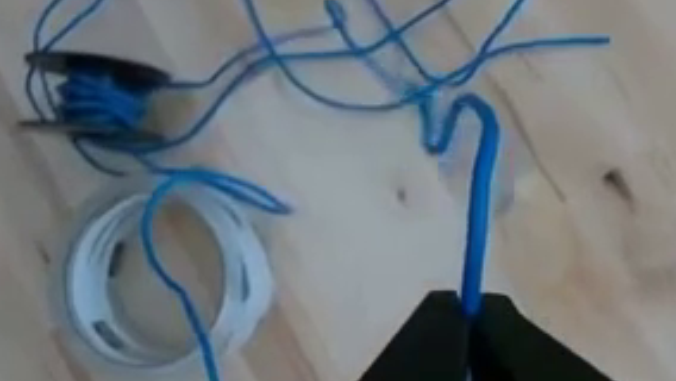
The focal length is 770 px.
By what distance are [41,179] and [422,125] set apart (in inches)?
8.10

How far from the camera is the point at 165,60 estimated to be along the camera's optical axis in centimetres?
41.1

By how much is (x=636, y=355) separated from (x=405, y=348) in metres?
0.299

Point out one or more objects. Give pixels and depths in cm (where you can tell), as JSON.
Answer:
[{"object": "pale ring-shaped roll", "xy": [172, 279]}, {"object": "blue cord", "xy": [470, 248]}, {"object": "bend", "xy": [453, 127], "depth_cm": 37.4}]

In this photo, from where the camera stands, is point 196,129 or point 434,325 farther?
point 196,129

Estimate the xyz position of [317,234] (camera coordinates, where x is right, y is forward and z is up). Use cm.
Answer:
(-0.9, 38.5, -2.2)

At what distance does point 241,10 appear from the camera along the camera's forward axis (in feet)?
1.325

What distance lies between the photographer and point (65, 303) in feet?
1.192

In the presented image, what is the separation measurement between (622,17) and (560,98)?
0.160 ft

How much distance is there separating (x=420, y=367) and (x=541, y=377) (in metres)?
0.012

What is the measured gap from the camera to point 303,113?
39.2 centimetres

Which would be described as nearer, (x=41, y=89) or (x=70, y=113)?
(x=70, y=113)

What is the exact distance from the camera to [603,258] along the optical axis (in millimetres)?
353

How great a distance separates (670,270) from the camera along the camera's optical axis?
346 mm

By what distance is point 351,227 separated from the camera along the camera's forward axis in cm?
38.1

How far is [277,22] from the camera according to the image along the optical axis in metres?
0.399

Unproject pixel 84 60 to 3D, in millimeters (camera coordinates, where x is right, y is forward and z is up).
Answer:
(-116, 364, 60)
